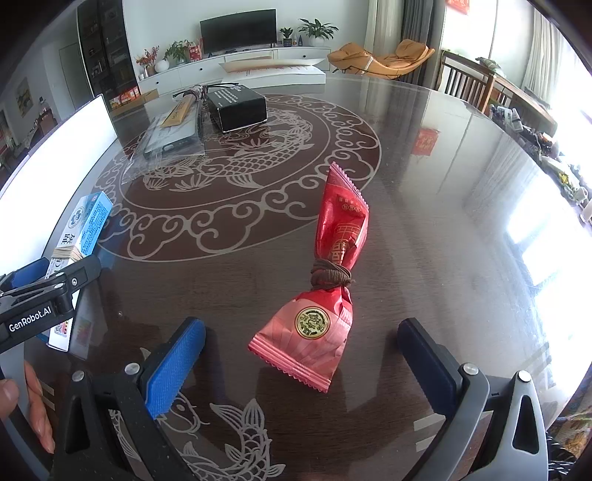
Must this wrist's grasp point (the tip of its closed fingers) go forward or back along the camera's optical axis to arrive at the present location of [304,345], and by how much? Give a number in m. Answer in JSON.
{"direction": "back", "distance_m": 0.043}

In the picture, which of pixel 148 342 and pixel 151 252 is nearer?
pixel 148 342

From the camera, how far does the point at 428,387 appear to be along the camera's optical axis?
0.228 feet

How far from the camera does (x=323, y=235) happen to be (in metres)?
0.110

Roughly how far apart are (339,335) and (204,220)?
4.80 inches

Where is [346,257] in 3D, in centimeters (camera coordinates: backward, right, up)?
(-10.6, 2.2, -0.2)

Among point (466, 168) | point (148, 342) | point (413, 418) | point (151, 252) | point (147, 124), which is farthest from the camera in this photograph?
point (147, 124)

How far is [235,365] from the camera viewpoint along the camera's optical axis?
0.333 ft

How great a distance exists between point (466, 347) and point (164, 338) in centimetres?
17.8

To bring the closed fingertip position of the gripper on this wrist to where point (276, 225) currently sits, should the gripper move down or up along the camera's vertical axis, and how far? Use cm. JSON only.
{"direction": "up", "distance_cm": 5.5}

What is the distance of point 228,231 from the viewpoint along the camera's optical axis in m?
0.148

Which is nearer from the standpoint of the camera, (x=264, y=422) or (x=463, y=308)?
(x=264, y=422)

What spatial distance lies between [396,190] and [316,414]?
17.0 centimetres

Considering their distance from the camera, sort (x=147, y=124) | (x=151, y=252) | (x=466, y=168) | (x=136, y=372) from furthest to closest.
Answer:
1. (x=147, y=124)
2. (x=466, y=168)
3. (x=151, y=252)
4. (x=136, y=372)

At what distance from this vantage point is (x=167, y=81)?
181.7cm

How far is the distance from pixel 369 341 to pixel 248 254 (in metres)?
0.086

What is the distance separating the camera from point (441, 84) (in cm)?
143.3

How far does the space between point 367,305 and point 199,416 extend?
108 mm

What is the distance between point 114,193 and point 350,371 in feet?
0.895

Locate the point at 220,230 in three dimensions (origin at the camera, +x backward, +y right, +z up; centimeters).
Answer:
(-14.8, -5.4, 1.6)

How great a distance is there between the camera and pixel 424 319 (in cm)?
11.3

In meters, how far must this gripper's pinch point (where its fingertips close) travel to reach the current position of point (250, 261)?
0.045

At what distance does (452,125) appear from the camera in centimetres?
28.2

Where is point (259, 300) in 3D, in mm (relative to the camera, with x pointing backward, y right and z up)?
(-122, -22, -26)

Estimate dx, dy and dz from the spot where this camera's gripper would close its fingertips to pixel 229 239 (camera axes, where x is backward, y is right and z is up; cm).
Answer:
(-1.5, -4.7, 4.6)

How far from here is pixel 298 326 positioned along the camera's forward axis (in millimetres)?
89

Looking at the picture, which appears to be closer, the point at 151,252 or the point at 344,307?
the point at 344,307
